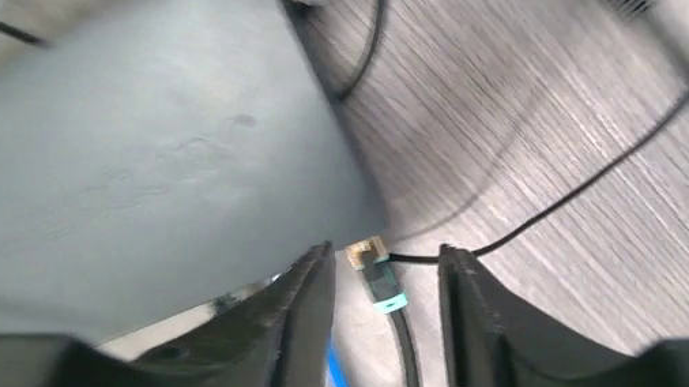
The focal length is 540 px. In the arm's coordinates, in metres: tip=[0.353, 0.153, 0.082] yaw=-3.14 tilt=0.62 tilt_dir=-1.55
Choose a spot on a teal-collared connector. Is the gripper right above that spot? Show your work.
Teal-collared connector: pixel (384, 280)
Going straight down, the gripper lands at: (390, 220)
Gap right in the image ≈ -0.002 m
Gap up in the image ≈ -0.028 m
Image right, in the arm's axes = (cos(yaw), sin(yaw)) = (cos(-3.14), sin(-3.14)) = (-1.000, -0.002)
Image up, in the arm's axes = (-sin(yaw), cos(yaw)) = (0.002, -1.000)
Move = gap right × image right + gap up × image up = -0.002 × (-1.000, -0.002) + (-0.028) × (0.002, -1.000) = (0.002, 0.028) m
Goal = tip + move = (0.353, 0.153) + (0.002, 0.028) = (0.355, 0.181) m
Length of the move = √(0.002² + 0.028²) = 0.028 m
Lined up (within 0.02 m)? 0.028 ≥ 0.02, so no
